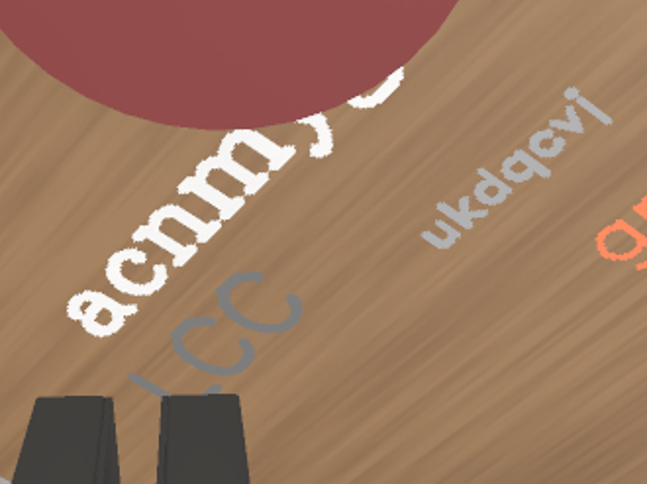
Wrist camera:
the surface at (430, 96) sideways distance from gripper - right: 5.1 centimeters
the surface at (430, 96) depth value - 22.7 centimeters
